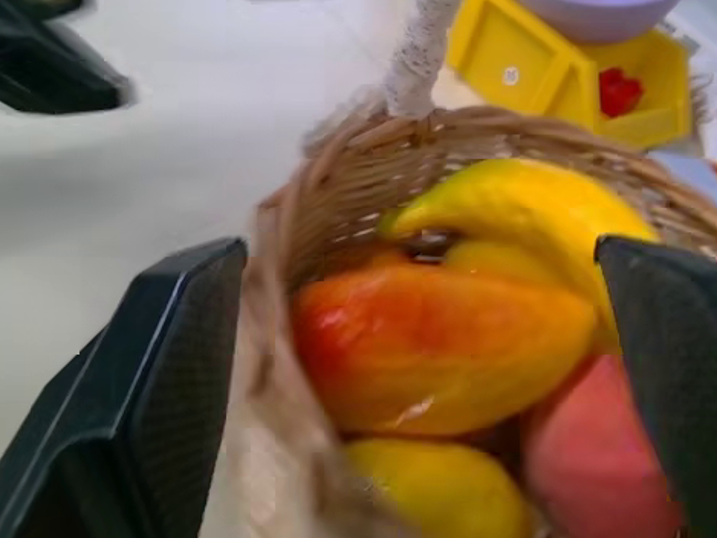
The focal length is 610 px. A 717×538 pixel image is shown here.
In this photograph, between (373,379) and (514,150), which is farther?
(514,150)

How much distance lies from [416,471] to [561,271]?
0.280 ft

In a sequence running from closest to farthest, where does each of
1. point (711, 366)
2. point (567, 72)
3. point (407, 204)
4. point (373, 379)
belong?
point (711, 366) → point (373, 379) → point (407, 204) → point (567, 72)

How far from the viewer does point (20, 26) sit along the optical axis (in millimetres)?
116

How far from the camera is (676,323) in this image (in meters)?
0.078

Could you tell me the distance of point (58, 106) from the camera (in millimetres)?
132

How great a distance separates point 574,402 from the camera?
0.203 metres

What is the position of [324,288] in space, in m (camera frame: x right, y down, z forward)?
(-0.010, 0.006, 0.186)

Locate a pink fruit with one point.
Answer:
[595, 465]

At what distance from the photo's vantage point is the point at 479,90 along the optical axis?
470mm

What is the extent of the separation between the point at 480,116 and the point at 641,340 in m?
0.167

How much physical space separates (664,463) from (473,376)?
10.4cm

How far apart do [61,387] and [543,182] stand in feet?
0.602

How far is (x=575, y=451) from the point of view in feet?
0.661

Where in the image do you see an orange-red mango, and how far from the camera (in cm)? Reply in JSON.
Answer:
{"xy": [431, 341], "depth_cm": 18.2}

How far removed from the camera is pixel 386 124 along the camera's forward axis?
8.75 inches

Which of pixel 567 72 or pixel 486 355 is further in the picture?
pixel 567 72

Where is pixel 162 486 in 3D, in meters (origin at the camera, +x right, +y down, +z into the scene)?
(-0.021, 0.023, 0.065)

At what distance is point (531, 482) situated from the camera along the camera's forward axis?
214mm
